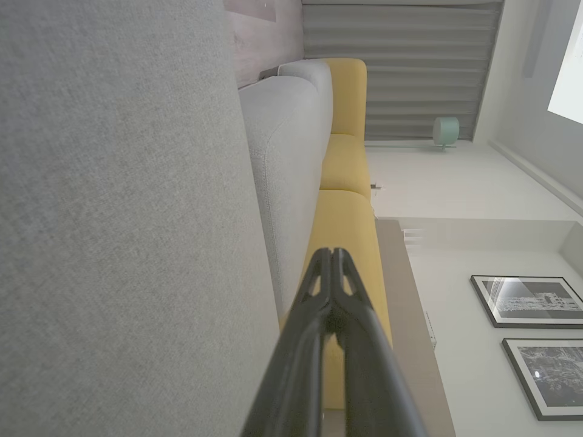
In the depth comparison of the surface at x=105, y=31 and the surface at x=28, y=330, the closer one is the surface at x=28, y=330.
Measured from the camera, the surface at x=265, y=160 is 65cm away.
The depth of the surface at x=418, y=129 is 361cm.
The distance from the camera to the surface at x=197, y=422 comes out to 25cm.
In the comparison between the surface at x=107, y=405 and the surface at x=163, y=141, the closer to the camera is the surface at x=107, y=405.
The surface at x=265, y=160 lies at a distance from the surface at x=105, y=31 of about 49cm.
